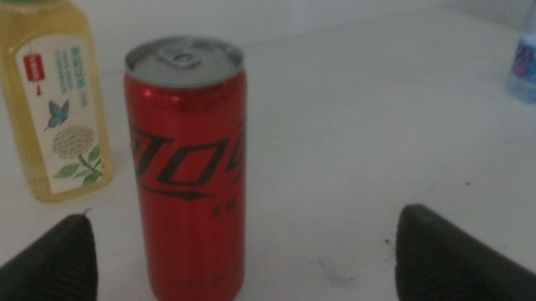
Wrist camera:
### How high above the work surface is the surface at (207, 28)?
2.7 centimetres

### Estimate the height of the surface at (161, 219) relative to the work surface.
6.8 centimetres

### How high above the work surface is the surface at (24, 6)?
14.4 centimetres

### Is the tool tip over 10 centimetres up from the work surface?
yes

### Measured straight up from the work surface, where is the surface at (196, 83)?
14.5 centimetres

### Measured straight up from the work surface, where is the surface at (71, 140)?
5.0 centimetres

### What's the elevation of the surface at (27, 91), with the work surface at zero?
9.3 centimetres

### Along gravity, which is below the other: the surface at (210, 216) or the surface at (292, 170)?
the surface at (292, 170)

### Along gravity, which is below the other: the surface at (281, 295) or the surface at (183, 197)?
the surface at (281, 295)

